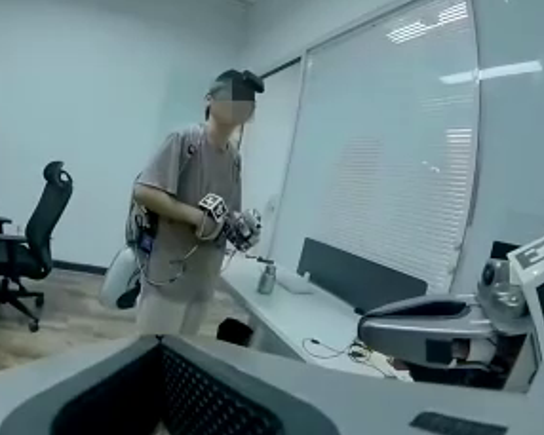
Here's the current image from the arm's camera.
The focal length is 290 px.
- What's the z-distance of the spot at (324, 192) from the camera? Tell me briefly.
- 6.1 ft, roughly.
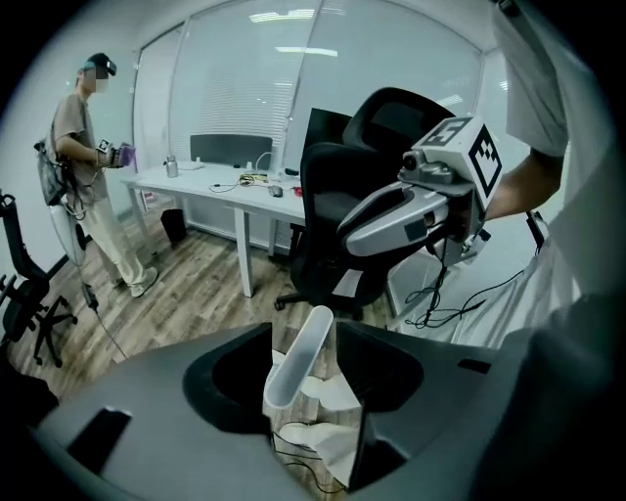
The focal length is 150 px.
- What's the z-distance of the spot at (410, 173) from the camera? Tell me briefly.
- 0.5 ft, roughly.
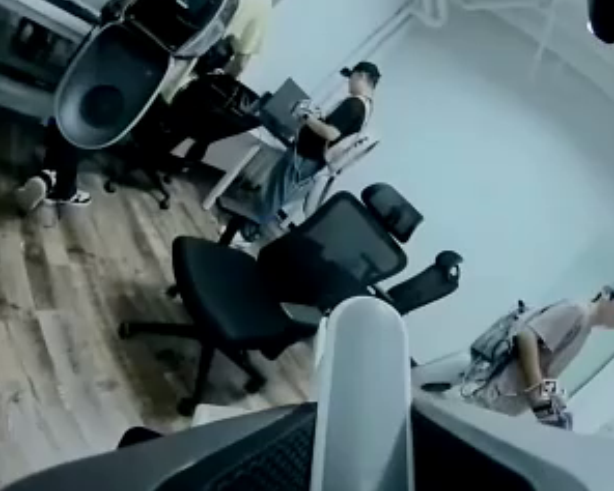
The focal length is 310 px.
- What's the z-distance of the spot at (428, 65) from the camera? Tell me briefly.
- 9.4 ft, roughly.
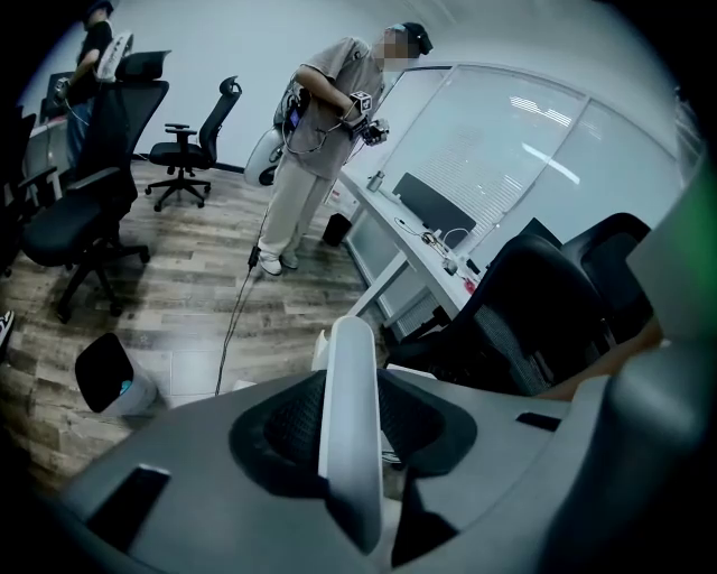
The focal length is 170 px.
- What's the z-distance of the spot at (440, 155) from the camera? Tell me briefly.
- 3.5 ft, roughly.
